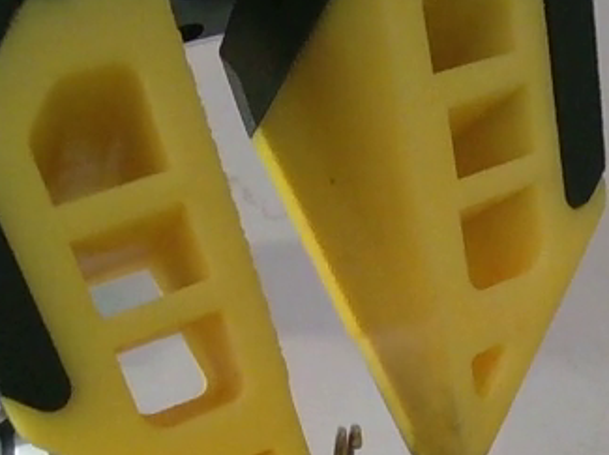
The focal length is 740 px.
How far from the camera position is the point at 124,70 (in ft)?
0.224

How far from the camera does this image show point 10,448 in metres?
0.437

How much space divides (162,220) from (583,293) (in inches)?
17.39

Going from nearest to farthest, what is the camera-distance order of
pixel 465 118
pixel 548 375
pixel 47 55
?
pixel 47 55 → pixel 465 118 → pixel 548 375

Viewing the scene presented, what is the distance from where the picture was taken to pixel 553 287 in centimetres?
8.9

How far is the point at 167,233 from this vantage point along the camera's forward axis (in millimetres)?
76

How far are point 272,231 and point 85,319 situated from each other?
450 millimetres

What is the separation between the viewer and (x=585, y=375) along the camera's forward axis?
43.2 cm

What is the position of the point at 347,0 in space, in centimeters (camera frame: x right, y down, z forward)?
(0.5, -2.4, 8.3)

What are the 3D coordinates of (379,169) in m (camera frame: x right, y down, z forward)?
(0.009, -0.007, 0.087)

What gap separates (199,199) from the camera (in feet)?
0.234

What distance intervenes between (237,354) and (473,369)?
0.104ft

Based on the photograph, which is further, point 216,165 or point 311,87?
point 311,87

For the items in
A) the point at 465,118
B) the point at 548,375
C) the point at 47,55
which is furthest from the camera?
the point at 548,375

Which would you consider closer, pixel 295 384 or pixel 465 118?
pixel 465 118

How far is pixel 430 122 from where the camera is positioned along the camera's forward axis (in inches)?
3.15

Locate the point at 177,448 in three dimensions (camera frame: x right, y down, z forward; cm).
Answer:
(-1.3, 2.2, 7.3)

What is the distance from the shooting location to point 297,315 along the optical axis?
0.475 m

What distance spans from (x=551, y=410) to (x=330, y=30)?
0.383 metres

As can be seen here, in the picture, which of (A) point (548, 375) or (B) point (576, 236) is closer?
(B) point (576, 236)

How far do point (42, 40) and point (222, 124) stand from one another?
0.526 m

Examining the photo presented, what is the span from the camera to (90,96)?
70 mm
